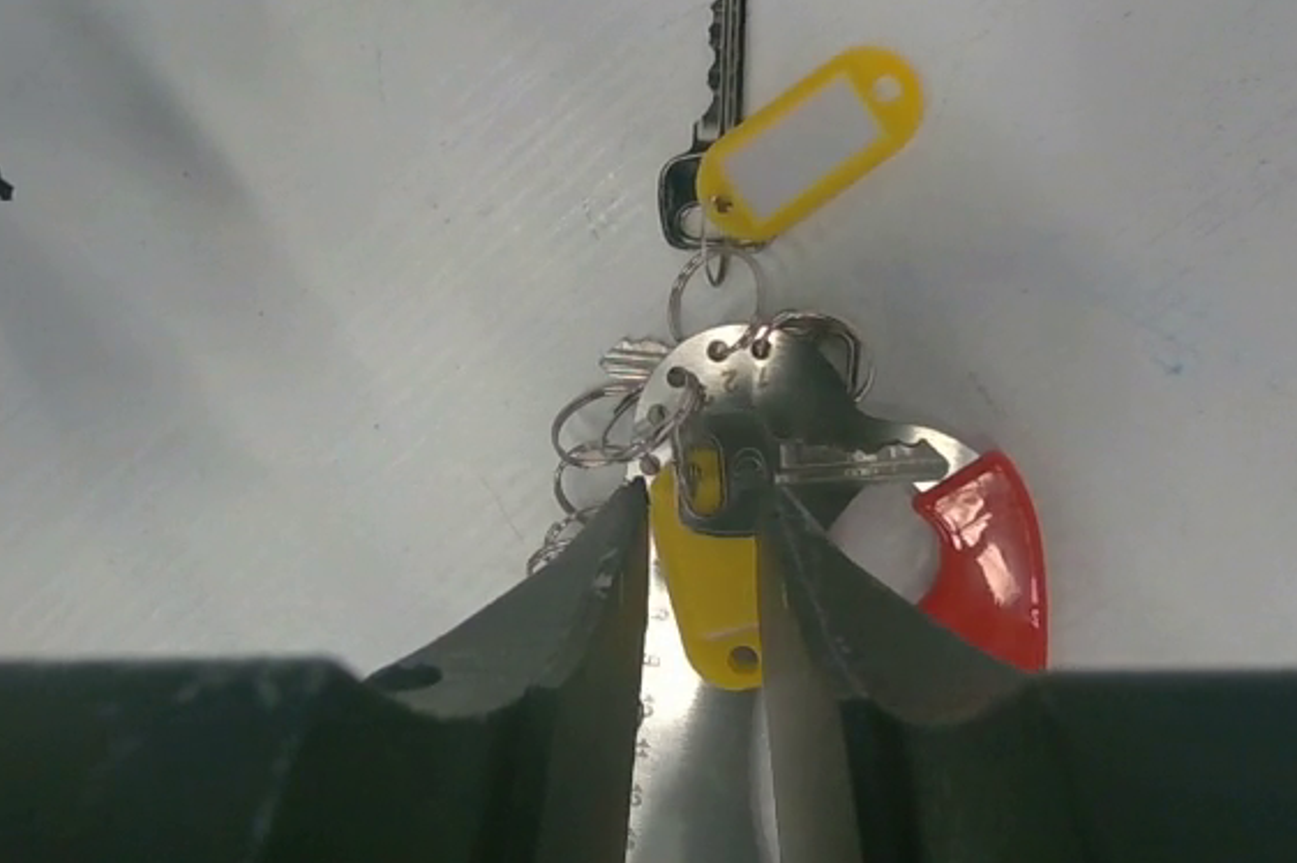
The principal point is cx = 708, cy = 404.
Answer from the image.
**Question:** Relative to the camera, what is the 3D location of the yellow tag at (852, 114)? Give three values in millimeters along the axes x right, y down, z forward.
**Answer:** [29, -58, 181]

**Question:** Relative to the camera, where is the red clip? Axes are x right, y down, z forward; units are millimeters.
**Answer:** [55, 39, 178]

